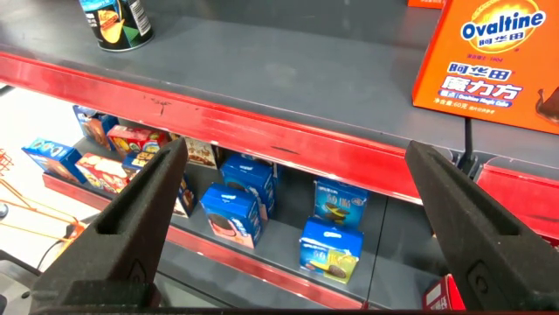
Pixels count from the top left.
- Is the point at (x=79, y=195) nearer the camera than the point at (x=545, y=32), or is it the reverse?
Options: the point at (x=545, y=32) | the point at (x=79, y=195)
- the point at (x=545, y=32)
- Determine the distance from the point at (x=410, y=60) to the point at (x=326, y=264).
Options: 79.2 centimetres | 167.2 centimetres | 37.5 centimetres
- 37.5 centimetres
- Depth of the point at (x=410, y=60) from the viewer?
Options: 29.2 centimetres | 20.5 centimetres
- 29.2 centimetres
